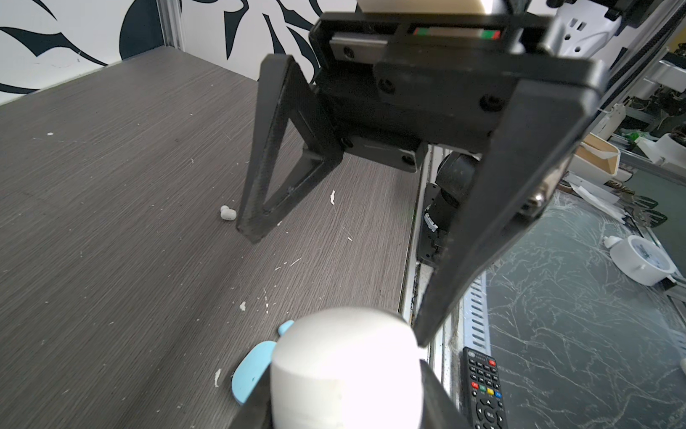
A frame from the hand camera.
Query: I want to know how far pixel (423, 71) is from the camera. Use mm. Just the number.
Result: 102
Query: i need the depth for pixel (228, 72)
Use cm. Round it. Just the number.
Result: 72
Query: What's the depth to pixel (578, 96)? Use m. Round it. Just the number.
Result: 0.07
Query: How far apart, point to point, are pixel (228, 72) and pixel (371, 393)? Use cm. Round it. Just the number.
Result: 81
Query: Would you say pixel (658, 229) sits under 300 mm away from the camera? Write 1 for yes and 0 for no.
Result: 0
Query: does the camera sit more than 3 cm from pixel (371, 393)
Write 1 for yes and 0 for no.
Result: 1
